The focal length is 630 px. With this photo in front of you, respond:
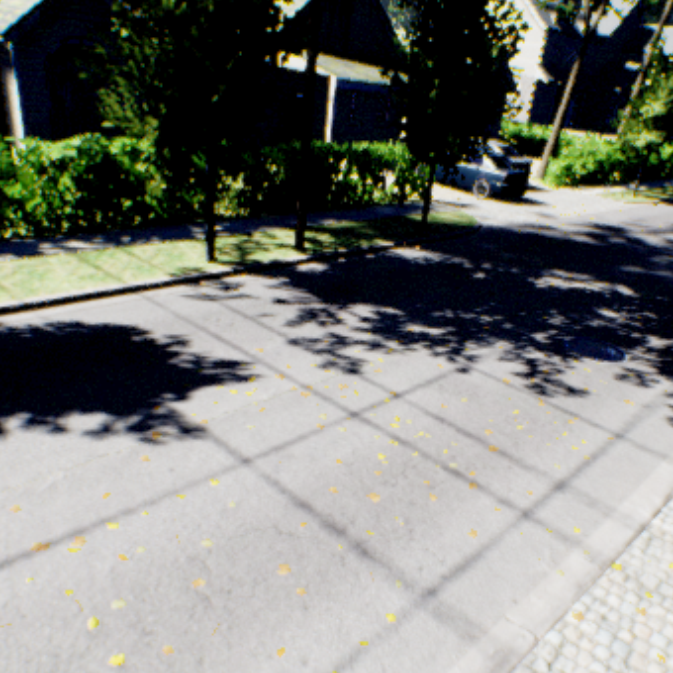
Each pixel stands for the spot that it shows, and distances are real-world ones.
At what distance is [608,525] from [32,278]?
1003 cm

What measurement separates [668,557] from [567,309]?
7.99m

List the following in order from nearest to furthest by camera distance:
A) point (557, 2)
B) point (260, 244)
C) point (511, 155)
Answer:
point (260, 244)
point (511, 155)
point (557, 2)

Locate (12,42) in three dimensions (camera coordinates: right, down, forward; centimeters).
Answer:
(-932, -845, 2079)

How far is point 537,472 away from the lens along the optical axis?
751cm

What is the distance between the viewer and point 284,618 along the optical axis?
5157 mm

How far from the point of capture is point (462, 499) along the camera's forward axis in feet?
22.5

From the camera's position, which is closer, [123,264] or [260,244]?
[123,264]

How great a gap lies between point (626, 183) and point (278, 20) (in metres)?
28.2

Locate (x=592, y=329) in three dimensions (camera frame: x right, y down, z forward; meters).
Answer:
(5.24, -0.11, 12.48)

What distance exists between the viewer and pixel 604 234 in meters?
21.3

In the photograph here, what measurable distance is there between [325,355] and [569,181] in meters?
24.0

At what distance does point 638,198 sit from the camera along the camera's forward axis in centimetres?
2949

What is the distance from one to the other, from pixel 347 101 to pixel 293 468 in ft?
92.1

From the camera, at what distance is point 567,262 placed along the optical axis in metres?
17.3

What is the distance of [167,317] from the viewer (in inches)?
429

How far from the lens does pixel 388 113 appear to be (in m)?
34.4

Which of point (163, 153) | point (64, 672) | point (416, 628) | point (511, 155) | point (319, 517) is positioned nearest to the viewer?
point (64, 672)

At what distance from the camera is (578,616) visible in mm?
5338

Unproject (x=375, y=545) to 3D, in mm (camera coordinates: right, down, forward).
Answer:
(398, 2081, 6069)

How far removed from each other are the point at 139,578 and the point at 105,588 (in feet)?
0.89

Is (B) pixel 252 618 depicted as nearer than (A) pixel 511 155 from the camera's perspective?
Yes

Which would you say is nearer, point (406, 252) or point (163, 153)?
point (163, 153)
